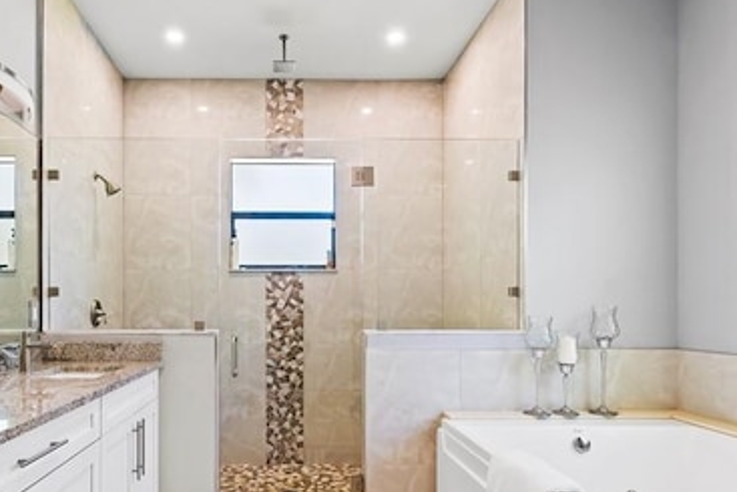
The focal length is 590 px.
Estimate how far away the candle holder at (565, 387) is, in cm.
290.9
